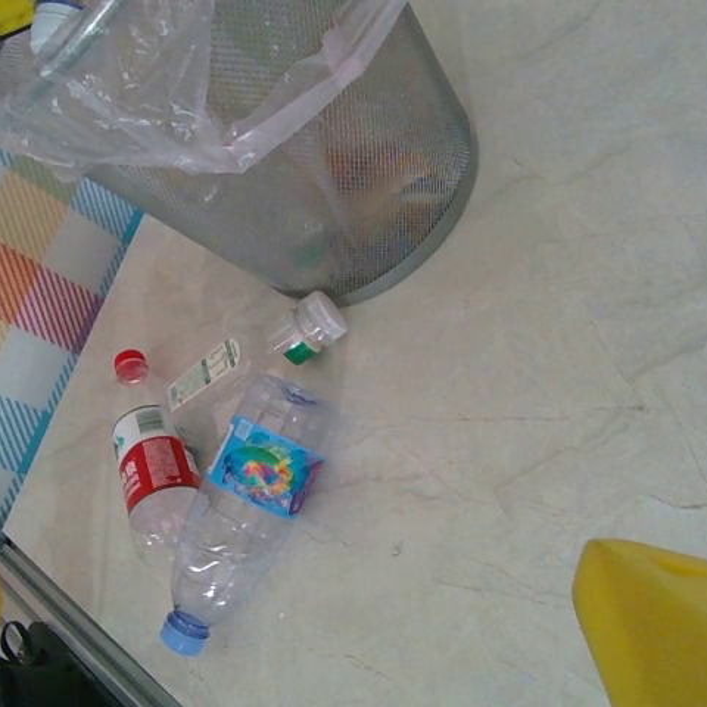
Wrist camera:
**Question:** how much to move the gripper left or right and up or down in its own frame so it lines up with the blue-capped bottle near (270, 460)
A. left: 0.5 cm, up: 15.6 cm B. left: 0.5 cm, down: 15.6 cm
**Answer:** B

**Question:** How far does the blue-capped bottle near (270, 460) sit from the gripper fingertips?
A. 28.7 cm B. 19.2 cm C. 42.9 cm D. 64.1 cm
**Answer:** A

